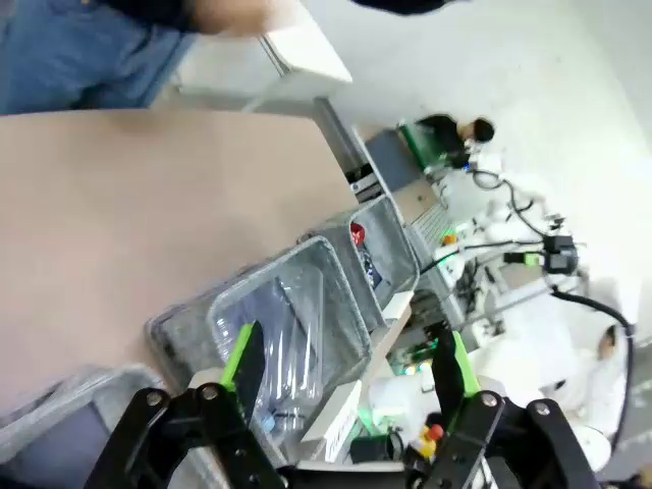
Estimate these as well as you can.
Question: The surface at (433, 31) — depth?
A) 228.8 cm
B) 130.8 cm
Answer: A)

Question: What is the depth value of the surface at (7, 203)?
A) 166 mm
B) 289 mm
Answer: B)

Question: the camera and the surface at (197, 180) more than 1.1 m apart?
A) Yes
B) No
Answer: B)

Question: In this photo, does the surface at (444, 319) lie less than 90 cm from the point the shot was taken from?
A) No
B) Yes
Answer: A)

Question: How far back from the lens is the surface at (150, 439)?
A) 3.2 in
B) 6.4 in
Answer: A)

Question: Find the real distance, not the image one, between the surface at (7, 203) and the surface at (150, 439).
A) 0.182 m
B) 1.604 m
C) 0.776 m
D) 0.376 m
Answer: D)

